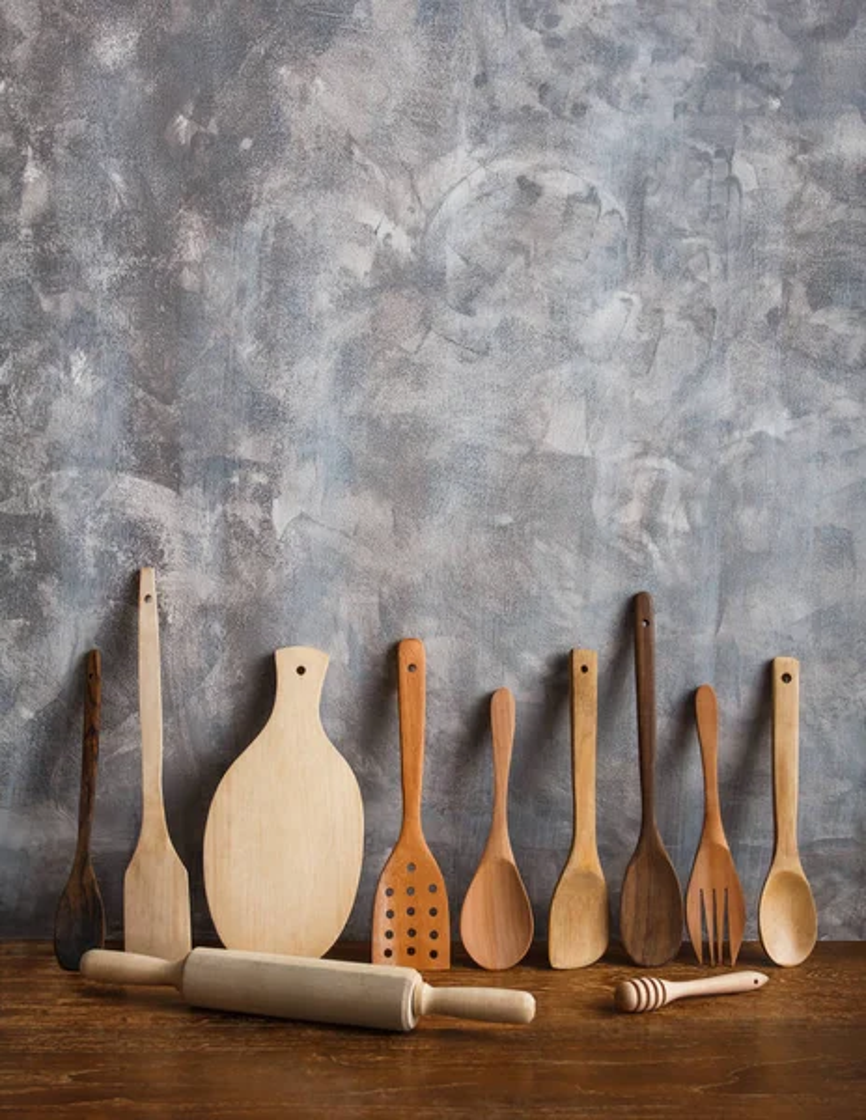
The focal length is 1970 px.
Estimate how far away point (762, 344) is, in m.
1.818
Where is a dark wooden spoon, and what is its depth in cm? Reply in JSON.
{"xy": [650, 854], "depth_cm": 179.1}
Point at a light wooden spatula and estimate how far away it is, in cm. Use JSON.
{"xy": [153, 840], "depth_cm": 177.3}
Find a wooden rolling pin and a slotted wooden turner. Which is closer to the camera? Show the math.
Wooden rolling pin: pixel (305, 986), depth ≈ 160.5 cm
Slotted wooden turner: pixel (411, 855), depth ≈ 177.6 cm
Depths: 160.5 < 177.6
Closer to the camera: wooden rolling pin
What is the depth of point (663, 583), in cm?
182.5
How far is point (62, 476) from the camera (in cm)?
179.2
